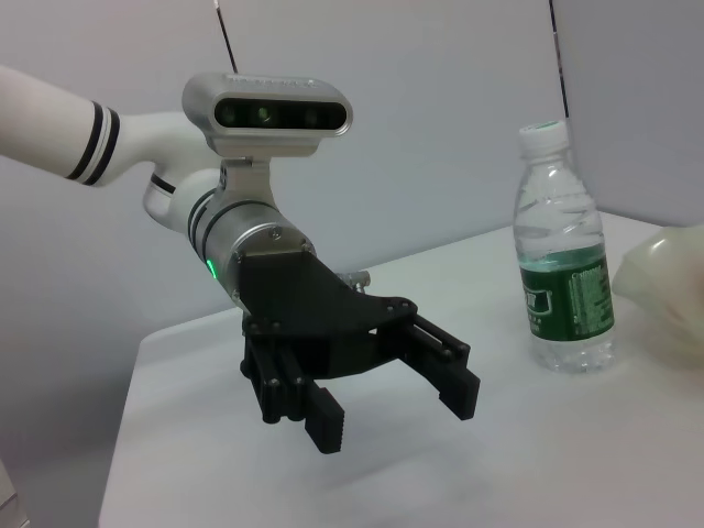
### Set the gripper width for the bottle: how wide is it? (Unit: cm)
Looks like 5.9cm.

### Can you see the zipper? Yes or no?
No.

